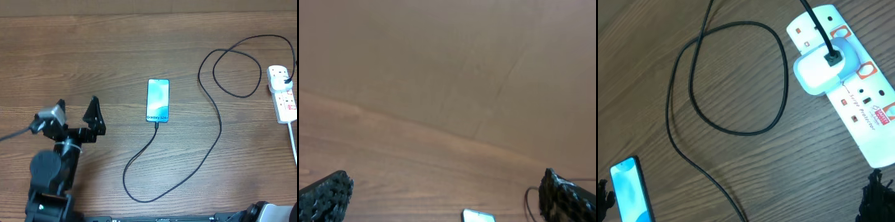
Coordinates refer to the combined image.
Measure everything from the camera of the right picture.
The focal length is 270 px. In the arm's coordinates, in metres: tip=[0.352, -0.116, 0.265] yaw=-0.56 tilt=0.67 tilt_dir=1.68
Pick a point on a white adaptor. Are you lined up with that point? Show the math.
White adaptor: at (822, 69)
Going straight down, the gripper lands at: (832, 141)
Error right in the picture ≈ -0.001 m
Error up in the picture ≈ 0.084 m
Picture right, in the arm's axes = (cos(yaw), sin(yaw)) = (cos(-0.56), sin(-0.56)) = (0.847, -0.531)
Picture up, in the arm's axes = (-sin(yaw), cos(yaw)) = (0.531, 0.847)
Move = error right × picture right + error up × picture up = -0.001 × (0.847, -0.531) + 0.084 × (0.531, 0.847) = (0.044, 0.072) m
New position = tip + move = (0.352, -0.116) + (0.044, 0.072) = (0.396, -0.044) m
Length of the move = √(0.044² + 0.072²) = 0.084 m
Lined up (within 0.02 m)? 0.084 ≥ 0.02, so no
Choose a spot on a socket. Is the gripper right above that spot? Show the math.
Socket: at (878, 119)
Going straight down, the gripper lands at: (832, 141)
Error right in the picture ≈ 0.052 m
Error up in the picture ≈ 0.029 m
Picture right, in the arm's axes = (cos(yaw), sin(yaw)) = (cos(-0.56), sin(-0.56)) = (0.847, -0.531)
Picture up, in the arm's axes = (-sin(yaw), cos(yaw)) = (0.531, 0.847)
Move = error right × picture right + error up × picture up = 0.052 × (0.847, -0.531) + 0.029 × (0.531, 0.847) = (0.059, -0.003) m
New position = tip + move = (0.352, -0.116) + (0.059, -0.003) = (0.411, -0.119) m
Length of the move = √(0.059² + (-0.003)²) = 0.059 m
Lined up (within 0.02 m)? 0.059 ≥ 0.02, so no
